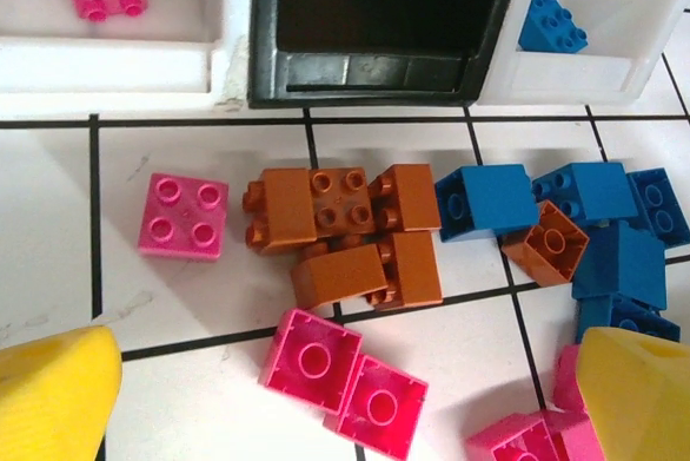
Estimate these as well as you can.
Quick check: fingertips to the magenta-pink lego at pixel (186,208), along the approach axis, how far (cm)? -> The forward distance from the fingertips along the approach axis to the magenta-pink lego at pixel (186,208) is 9.5 cm.
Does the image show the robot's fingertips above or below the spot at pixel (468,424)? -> In the image, the robot's fingertips are above the spot at pixel (468,424).
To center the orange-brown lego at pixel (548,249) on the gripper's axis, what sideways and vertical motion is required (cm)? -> The sideways and vertical offset from the gripper's axis to the orange-brown lego at pixel (548,249) is 10.5 cm right and 6.5 cm down.
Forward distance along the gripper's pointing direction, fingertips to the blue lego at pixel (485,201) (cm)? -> To be level with the blue lego at pixel (485,201), the gripper must still advance 12.8 cm.
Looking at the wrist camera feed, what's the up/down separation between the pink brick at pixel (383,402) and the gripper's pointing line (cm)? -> On the wrist cam picture, the pink brick at pixel (383,402) is away from where the fingers aim, vertically, by 9.4 cm down.
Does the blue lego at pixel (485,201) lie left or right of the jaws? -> To bring the tool in line with the blue lego at pixel (485,201), nudge it right.
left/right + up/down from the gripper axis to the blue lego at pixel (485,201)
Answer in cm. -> The alignment correction needed for the blue lego at pixel (485,201) in the gripper frame is 6.8 cm right and 3.6 cm down.
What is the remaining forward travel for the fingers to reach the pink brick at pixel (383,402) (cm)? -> Looking down the gripper's axis, the fingertips are behind the pink brick at pixel (383,402) by 6.1 cm.
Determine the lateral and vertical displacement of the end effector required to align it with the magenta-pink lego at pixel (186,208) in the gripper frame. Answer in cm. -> To center the magenta-pink lego at pixel (186,208) on the tool axis, the gripper moves 6.4 cm left and 2.2 cm down.
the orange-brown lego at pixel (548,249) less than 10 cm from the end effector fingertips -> No.
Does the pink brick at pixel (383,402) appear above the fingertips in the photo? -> No.
